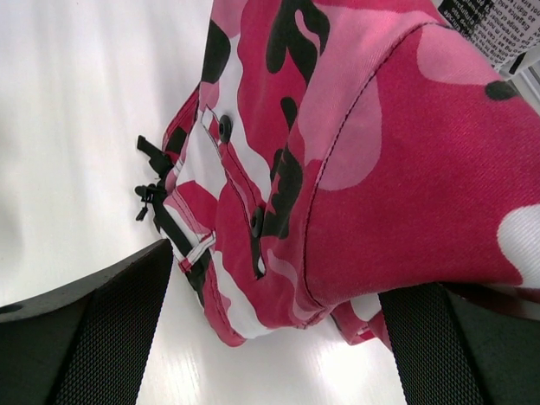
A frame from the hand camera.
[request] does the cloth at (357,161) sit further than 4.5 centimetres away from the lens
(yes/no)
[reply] yes
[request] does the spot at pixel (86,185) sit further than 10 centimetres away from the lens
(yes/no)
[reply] yes
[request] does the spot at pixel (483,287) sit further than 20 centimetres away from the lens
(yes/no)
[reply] no
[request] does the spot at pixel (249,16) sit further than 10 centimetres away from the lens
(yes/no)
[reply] yes
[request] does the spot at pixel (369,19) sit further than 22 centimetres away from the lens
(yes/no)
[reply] no
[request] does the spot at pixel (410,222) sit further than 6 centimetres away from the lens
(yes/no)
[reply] yes
